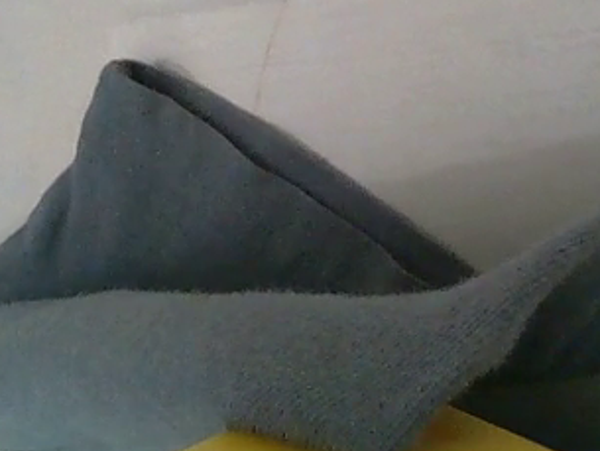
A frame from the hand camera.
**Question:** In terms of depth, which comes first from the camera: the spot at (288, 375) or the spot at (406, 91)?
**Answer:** the spot at (288, 375)

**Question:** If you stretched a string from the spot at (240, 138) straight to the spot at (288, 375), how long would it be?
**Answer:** 12.7cm

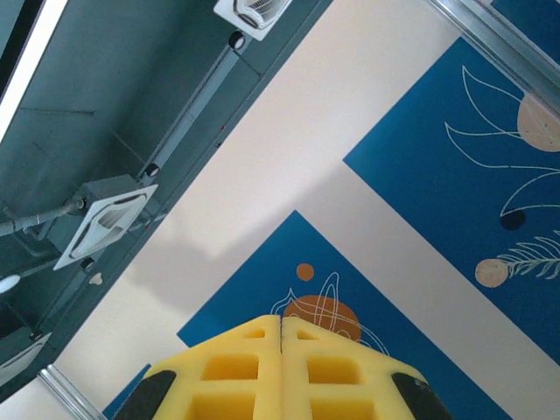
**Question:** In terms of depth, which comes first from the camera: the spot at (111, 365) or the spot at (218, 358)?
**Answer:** the spot at (218, 358)

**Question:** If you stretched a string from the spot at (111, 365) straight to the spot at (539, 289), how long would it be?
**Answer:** 93.4cm

